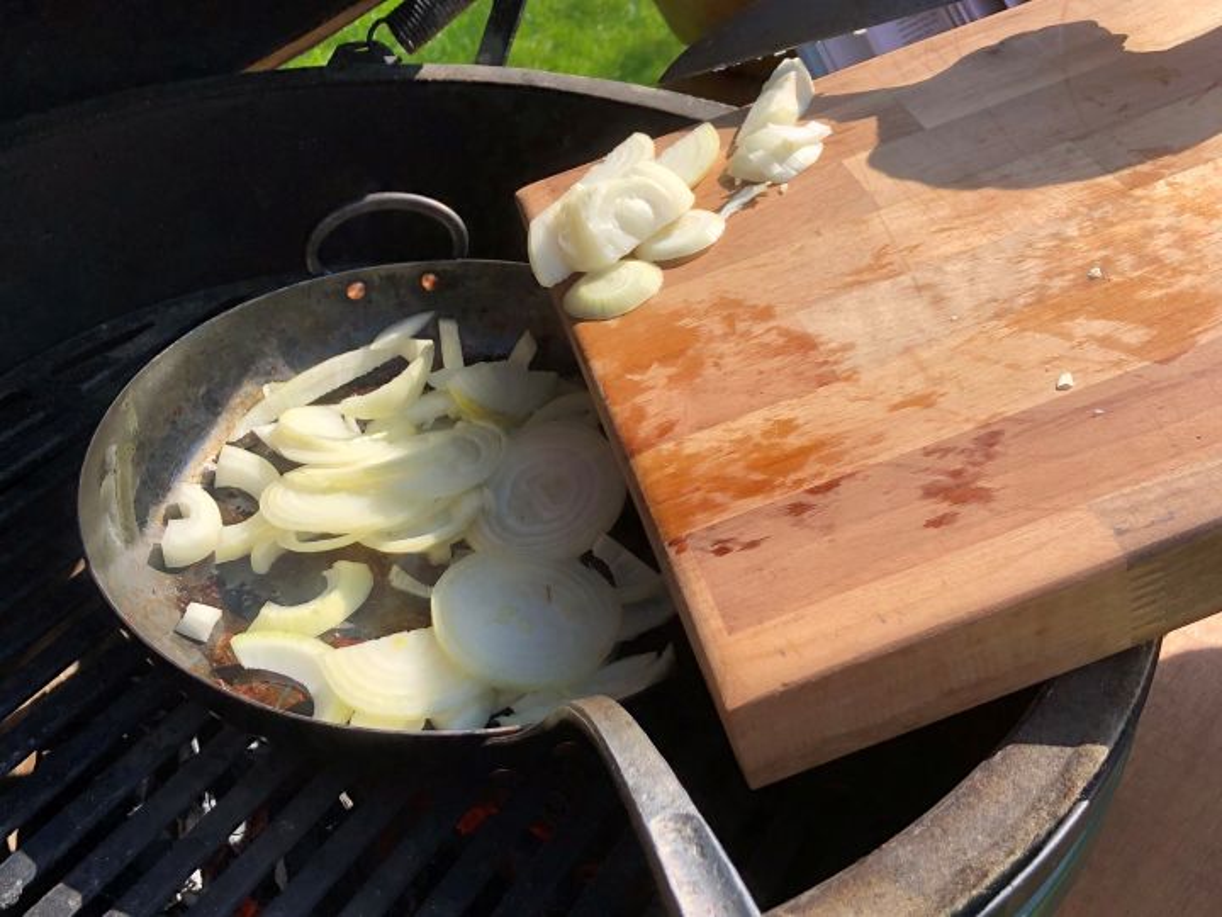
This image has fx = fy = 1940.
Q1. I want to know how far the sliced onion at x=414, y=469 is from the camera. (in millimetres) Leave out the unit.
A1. 794

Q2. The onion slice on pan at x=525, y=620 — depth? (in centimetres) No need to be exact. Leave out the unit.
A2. 73

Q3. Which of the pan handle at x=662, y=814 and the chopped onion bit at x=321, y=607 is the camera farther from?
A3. chopped onion bit

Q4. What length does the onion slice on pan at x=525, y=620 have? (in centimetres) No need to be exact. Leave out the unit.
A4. 7

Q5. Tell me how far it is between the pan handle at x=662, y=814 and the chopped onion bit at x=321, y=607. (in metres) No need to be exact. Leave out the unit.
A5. 0.23

